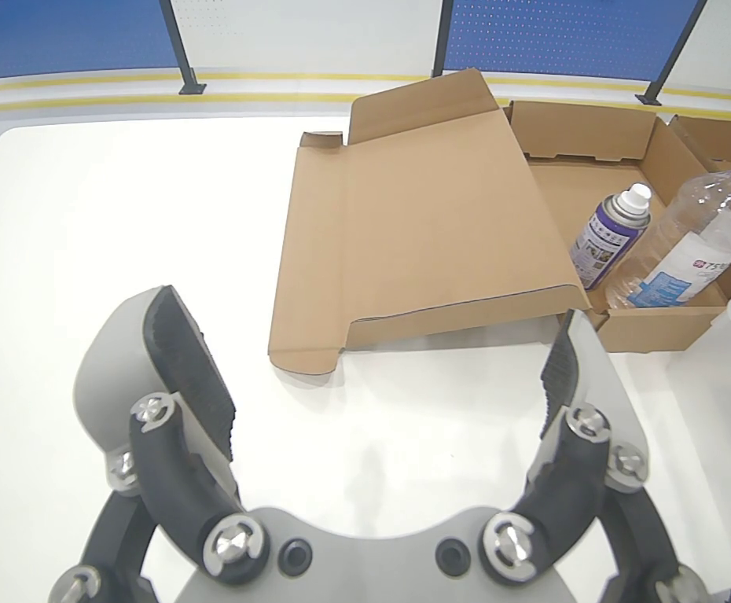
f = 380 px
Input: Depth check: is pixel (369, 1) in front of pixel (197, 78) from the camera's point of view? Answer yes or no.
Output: yes
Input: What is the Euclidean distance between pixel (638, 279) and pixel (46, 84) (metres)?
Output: Looks like 3.11 m.
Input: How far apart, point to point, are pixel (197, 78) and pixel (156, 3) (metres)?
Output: About 0.41 m.
